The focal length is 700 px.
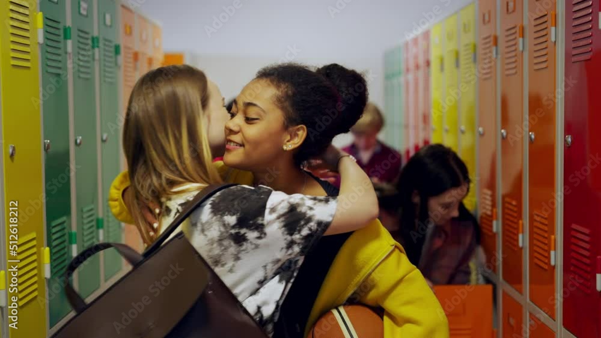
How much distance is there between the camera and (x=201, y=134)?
1.66 m

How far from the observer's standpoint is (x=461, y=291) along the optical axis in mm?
2688

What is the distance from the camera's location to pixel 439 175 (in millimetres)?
3076

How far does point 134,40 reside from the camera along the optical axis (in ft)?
13.2

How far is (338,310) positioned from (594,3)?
45.9 inches

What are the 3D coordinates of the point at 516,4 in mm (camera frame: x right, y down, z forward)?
(871, -664, 2824)

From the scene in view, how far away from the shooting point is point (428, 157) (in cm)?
312

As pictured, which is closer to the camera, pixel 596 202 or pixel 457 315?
pixel 596 202

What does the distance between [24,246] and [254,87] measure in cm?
108

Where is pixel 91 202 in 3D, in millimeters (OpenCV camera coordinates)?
(-959, 154, 3207)

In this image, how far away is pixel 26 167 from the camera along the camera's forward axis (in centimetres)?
235

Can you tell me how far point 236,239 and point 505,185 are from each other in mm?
1816

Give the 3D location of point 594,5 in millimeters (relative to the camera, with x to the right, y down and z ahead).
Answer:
(848, -472, 2023)

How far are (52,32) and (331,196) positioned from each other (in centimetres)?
141

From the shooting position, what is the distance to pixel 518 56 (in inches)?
111

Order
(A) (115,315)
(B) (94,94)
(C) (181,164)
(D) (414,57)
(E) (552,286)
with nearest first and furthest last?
1. (A) (115,315)
2. (C) (181,164)
3. (E) (552,286)
4. (B) (94,94)
5. (D) (414,57)

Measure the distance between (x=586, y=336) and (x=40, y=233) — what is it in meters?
1.87

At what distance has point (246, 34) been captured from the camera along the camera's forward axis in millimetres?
6605

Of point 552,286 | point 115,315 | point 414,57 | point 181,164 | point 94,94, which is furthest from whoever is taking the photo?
point 414,57

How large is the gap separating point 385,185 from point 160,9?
3.79 meters

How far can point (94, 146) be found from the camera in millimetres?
3271

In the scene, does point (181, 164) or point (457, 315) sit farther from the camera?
point (457, 315)

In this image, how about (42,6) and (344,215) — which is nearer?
(344,215)
